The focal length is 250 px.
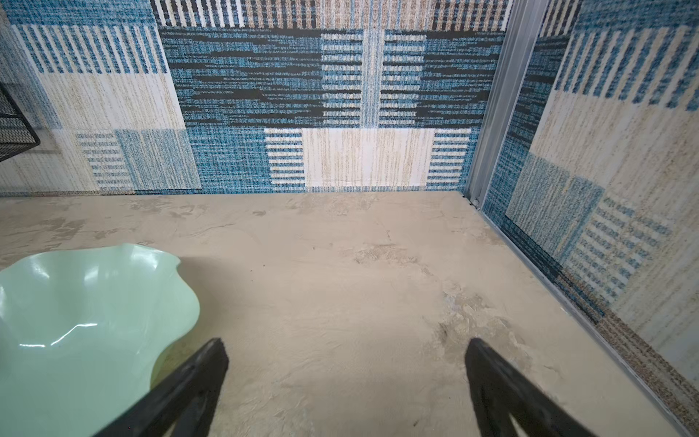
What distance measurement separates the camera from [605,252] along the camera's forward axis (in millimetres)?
286

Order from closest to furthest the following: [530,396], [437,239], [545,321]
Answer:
[530,396] → [545,321] → [437,239]

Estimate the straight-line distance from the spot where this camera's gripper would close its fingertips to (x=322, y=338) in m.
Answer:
0.151

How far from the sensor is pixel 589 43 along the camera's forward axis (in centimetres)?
30.0

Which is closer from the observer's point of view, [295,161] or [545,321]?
[545,321]

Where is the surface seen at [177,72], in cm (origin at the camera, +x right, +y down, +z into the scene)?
(-28.3, -22.5, 41.2)

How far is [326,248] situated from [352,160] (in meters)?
0.216

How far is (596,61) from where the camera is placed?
11.56 inches

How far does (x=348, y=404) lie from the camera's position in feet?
0.621

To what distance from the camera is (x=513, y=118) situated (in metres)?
0.427

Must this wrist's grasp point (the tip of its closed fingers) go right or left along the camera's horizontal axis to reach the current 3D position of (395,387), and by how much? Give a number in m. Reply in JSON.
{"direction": "right", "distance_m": 0.042}

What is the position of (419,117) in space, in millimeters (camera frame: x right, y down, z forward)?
(139, -172, 462)

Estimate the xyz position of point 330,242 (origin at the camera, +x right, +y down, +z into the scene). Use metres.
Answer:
(-0.022, 0.036, 0.354)

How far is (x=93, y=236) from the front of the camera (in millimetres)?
358

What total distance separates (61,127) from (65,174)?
0.089m

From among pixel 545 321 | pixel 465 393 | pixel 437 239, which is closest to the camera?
pixel 465 393

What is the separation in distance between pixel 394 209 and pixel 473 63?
0.272 metres

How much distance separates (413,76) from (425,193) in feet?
0.651

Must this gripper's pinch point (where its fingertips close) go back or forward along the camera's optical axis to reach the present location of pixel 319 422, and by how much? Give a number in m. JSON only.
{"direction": "forward", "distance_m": 0.085}

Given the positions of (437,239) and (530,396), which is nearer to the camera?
(530,396)

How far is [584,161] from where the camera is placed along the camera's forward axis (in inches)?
12.16

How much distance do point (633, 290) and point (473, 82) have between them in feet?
1.160

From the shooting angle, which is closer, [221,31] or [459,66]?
[221,31]

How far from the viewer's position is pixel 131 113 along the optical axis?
0.438 m

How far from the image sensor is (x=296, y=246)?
0.344 metres

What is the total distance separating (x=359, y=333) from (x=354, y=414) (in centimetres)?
6.4

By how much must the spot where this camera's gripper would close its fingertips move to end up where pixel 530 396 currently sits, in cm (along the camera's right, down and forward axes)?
(5.1, -0.5, -2.8)
